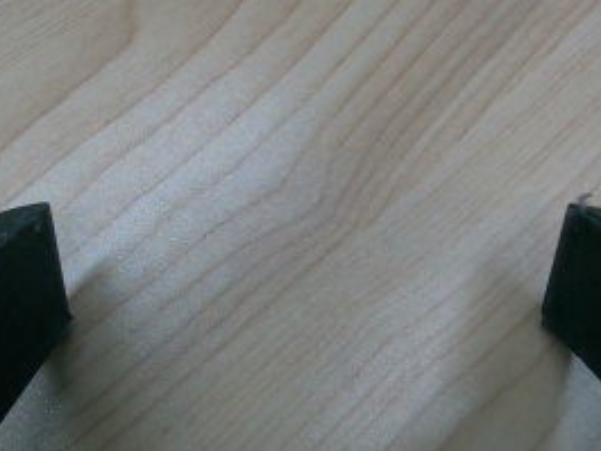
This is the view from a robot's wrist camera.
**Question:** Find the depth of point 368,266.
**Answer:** The range from the camera to point 368,266 is 4 inches.

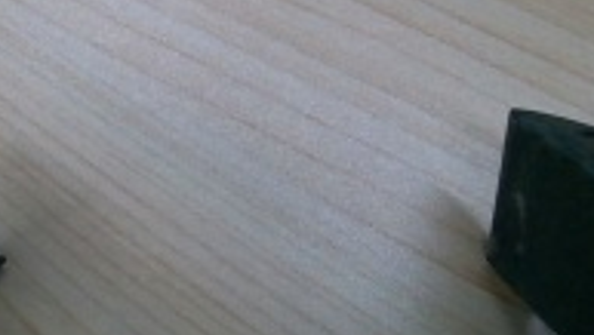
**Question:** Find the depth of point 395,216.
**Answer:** The range from the camera to point 395,216 is 5 inches.

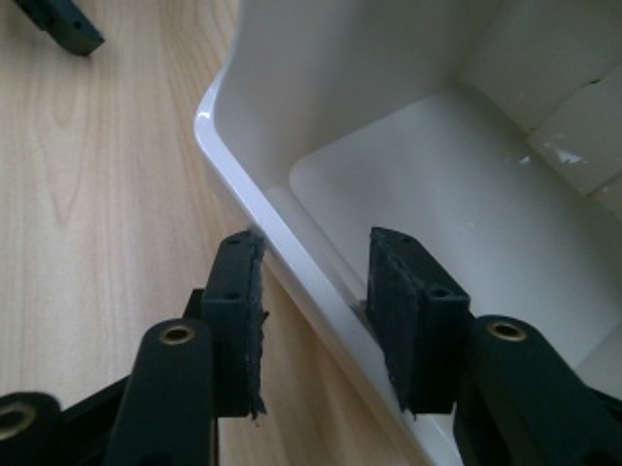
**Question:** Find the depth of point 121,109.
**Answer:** The range from the camera to point 121,109 is 7 inches.

